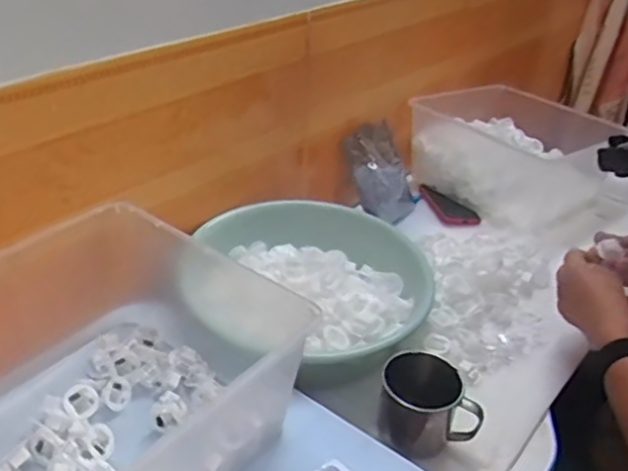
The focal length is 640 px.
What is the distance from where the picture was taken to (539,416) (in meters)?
0.749

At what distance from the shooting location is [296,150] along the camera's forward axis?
40.50 inches

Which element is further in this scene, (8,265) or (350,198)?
(350,198)

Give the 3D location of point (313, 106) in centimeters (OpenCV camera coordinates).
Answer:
(-0.1, -18.5, 92.4)

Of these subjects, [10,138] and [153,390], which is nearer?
[10,138]

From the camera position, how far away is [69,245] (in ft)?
2.202

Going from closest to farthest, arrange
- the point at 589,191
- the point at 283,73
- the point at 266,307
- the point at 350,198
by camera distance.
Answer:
the point at 266,307 → the point at 283,73 → the point at 350,198 → the point at 589,191

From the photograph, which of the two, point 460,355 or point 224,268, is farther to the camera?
point 460,355

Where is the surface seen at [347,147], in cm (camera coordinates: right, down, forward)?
(5.0, -13.3, 97.6)

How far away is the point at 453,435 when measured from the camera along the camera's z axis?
0.683 metres

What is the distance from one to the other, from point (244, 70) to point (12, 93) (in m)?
0.322

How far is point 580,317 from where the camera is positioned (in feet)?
2.435

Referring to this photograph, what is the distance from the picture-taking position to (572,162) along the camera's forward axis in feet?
3.831

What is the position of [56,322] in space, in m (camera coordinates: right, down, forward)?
(-0.269, 0.091, 0.675)

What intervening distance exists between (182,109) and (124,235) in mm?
156

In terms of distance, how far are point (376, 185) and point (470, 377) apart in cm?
37.1

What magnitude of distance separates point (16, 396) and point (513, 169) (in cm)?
87.1

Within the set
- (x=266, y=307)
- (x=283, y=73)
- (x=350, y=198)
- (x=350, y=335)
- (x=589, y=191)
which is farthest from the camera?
(x=589, y=191)

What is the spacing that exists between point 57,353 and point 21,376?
4.4 cm

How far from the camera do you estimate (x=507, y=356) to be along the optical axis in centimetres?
81.8

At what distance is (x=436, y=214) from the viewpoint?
3.563 ft

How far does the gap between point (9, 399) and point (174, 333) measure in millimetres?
174

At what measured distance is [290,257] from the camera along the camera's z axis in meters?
0.779
